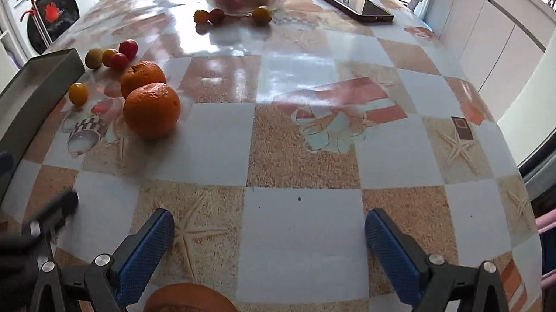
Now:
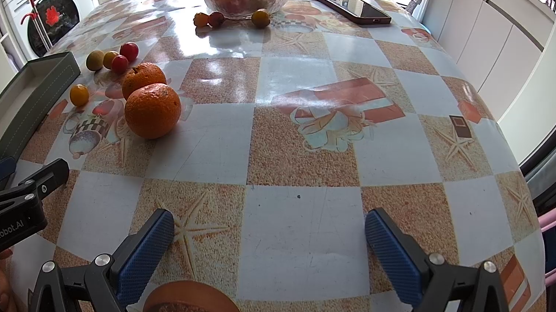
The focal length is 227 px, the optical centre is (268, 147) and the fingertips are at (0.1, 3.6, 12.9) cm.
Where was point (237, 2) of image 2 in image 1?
out of view
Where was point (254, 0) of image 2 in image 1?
out of view
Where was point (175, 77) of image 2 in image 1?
[175, 76]
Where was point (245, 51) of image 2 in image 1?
[246, 49]
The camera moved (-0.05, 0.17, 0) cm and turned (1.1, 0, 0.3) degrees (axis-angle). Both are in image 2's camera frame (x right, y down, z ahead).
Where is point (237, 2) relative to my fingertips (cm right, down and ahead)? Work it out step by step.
Same point in image 1: out of view, so can't triangulate
Depth ≈ 22.1 cm
Right of the camera ≈ -3.5 cm
Down from the camera ≈ -16.7 cm
From the fingertips = (right, down, depth) - fingertips = (-3.5, -16.7, 22.1) - (0.1, 3.6, 12.9) = (-3.6, -20.3, 9.2) cm
Would closing now pinch that exact spot? no
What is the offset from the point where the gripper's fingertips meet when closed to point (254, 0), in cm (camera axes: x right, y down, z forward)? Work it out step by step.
Same point in image 1: out of view, so can't triangulate
Depth ≈ 22.2 cm
Right of the camera ≈ -1.6 cm
Down from the camera ≈ -16.9 cm
From the fingertips = (right, down, depth) - fingertips = (-1.6, -16.9, 22.2) - (0.1, 3.6, 12.9) = (-1.7, -20.5, 9.3) cm
Would closing now pinch that exact spot? no
